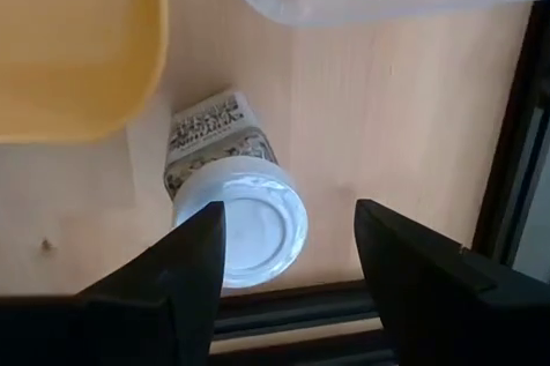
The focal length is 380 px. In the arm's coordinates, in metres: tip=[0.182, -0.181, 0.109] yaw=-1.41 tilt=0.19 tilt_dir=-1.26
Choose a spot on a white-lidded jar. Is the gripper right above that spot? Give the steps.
White-lidded jar: pixel (223, 169)
Spot straight below the gripper: (270, 192)
Gap right in the picture ≈ -0.014 m
Gap up in the picture ≈ 0.005 m
Picture right, in the arm's axes = (cos(yaw), sin(yaw)) = (cos(-1.41), sin(-1.41)) = (0.160, -0.987)
Picture up, in the arm's axes = (-sin(yaw), cos(yaw)) = (0.987, 0.160)
Move = gap right × picture right + gap up × picture up = -0.014 × (0.160, -0.987) + 0.005 × (0.987, 0.160) = (0.003, 0.015) m
Goal = tip + move = (0.182, -0.181) + (0.003, 0.015) = (0.185, -0.166) m
Length of the move = √(0.003² + 0.015²) = 0.015 m
Lined up (within 0.02 m)? 0.015 < 0.02, so yes
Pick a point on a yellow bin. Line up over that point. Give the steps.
Yellow bin: pixel (23, 30)
Spot straight below the gripper: (270, 192)
Gap right in the picture ≈ -0.102 m
Gap up in the picture ≈ 0.052 m
Picture right, in the arm's axes = (cos(yaw), sin(yaw)) = (cos(-1.41), sin(-1.41)) = (0.160, -0.987)
Picture up, in the arm's axes = (-sin(yaw), cos(yaw)) = (0.987, 0.160)
Move = gap right × picture right + gap up × picture up = -0.102 × (0.160, -0.987) + 0.052 × (0.987, 0.160) = (0.035, 0.109) m
Goal = tip + move = (0.182, -0.181) + (0.035, 0.109) = (0.217, -0.072) m
Length of the move = √(0.035² + 0.109²) = 0.114 m
Lined up to begin with (within 0.02 m)? 0.114 ≥ 0.02, so no
